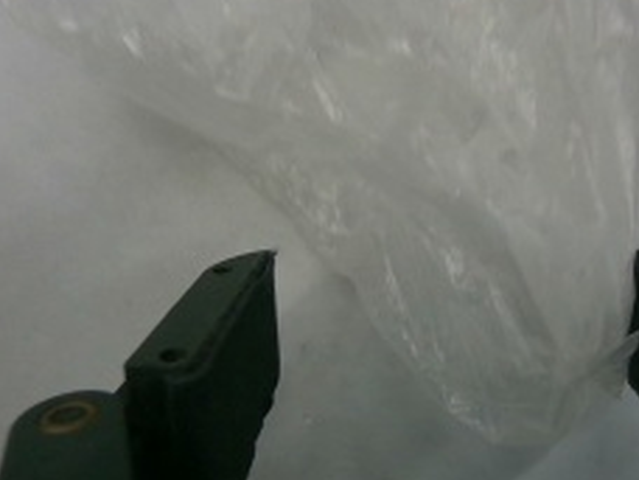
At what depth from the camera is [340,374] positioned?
0.390 feet

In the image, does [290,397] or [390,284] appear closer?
[390,284]

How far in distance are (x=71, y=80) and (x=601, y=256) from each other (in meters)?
0.110

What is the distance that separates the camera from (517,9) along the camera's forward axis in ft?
0.340

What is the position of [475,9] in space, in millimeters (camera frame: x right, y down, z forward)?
(27, -41, 105)

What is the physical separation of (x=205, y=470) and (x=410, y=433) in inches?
2.21

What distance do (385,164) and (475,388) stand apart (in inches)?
1.56

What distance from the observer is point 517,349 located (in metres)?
0.094

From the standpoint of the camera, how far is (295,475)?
117 mm

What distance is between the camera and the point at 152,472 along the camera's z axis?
0.229 feet

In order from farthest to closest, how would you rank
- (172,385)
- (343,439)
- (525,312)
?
1. (343,439)
2. (525,312)
3. (172,385)

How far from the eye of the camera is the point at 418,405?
0.114 m

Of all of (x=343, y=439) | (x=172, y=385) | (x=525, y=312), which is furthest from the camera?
(x=343, y=439)

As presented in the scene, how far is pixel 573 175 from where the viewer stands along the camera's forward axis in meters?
0.099

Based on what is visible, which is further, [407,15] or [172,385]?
[407,15]

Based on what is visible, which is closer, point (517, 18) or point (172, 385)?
point (172, 385)

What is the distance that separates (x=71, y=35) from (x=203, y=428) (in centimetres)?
7.8

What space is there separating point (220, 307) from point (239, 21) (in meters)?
0.054

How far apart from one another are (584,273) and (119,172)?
0.093 m

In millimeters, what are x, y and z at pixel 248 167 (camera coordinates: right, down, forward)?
(-12, -13, 109)

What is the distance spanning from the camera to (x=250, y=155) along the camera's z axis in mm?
107

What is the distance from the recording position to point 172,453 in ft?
0.225

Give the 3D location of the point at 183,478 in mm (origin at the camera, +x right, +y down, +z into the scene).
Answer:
(-15, 26, 69)
